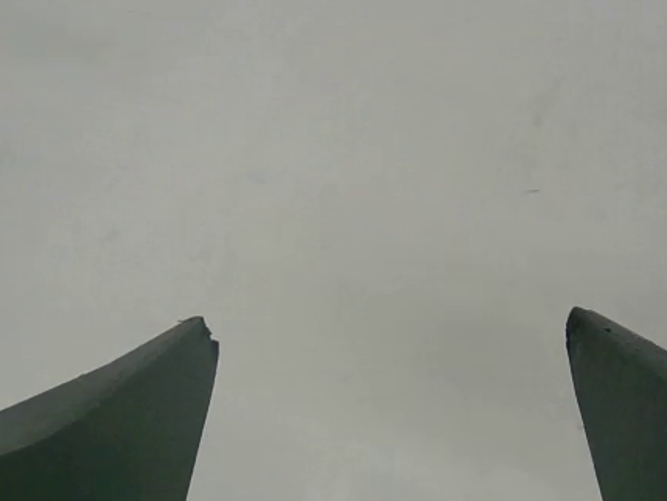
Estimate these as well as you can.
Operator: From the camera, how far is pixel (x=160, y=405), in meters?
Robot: That's 0.118 m.
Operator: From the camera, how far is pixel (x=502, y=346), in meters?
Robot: That's 0.391 m.
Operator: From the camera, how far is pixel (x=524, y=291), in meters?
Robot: That's 0.406 m.
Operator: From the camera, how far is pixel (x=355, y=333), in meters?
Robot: That's 0.409 m.
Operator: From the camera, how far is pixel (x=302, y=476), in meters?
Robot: That's 0.374 m.
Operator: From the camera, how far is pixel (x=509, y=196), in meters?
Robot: That's 0.439 m.
